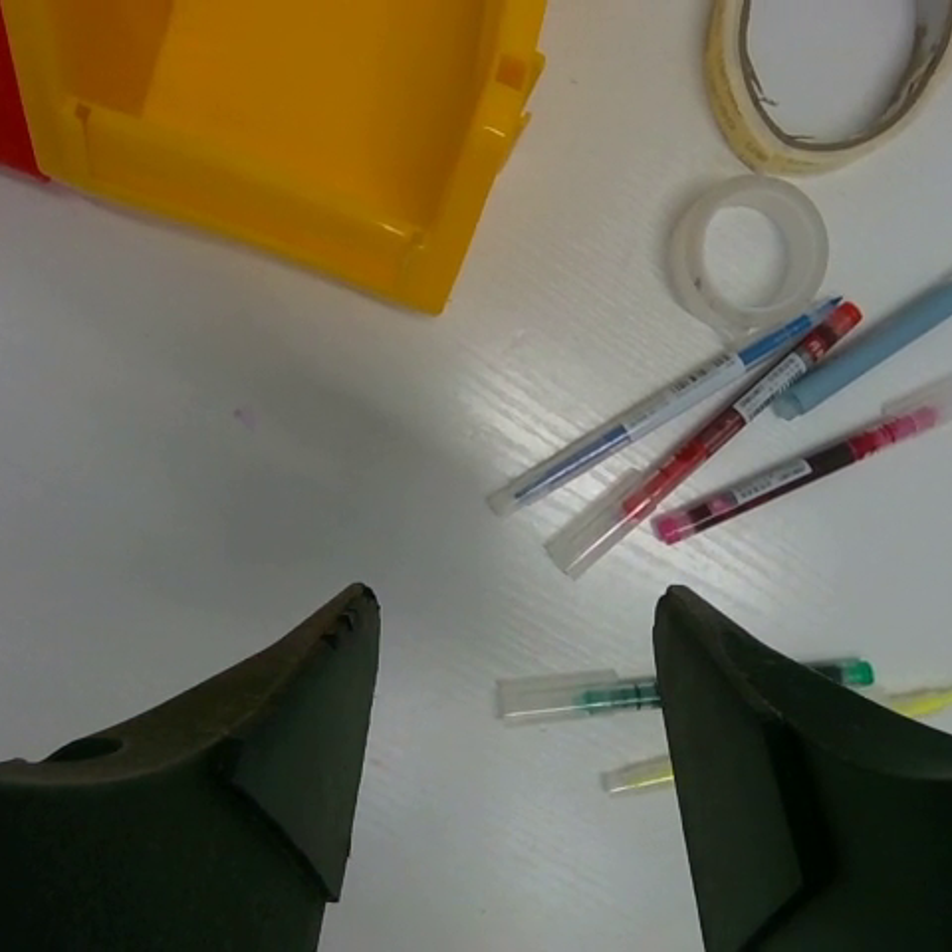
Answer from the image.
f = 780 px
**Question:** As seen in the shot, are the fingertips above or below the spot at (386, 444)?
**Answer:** Below.

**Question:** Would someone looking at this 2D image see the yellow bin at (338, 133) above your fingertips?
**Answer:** Yes.

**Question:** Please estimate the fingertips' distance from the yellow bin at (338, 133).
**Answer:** 7.1 inches.

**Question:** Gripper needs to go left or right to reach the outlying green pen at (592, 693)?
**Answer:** Right.

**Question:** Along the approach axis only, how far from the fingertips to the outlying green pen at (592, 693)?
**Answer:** 1.9 inches.

